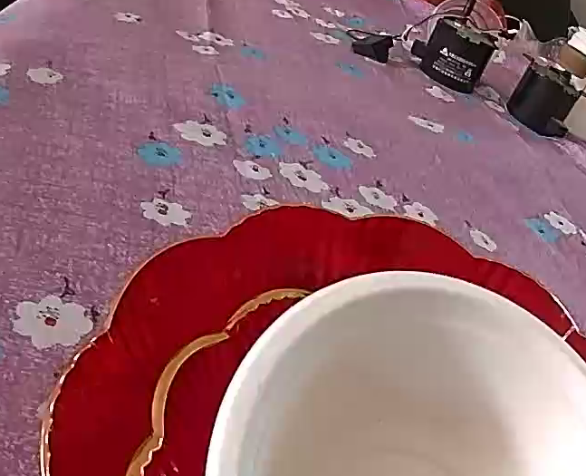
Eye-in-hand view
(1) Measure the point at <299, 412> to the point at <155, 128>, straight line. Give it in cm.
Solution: roughly 20.0 centimeters
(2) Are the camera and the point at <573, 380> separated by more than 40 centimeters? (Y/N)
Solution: N
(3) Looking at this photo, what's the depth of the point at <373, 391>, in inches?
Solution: roughly 5.9 inches
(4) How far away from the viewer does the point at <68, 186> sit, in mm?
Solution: roughly 231 millimeters
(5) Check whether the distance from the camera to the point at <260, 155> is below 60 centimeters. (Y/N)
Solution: Y
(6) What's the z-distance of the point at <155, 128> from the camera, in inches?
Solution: roughly 11.3 inches
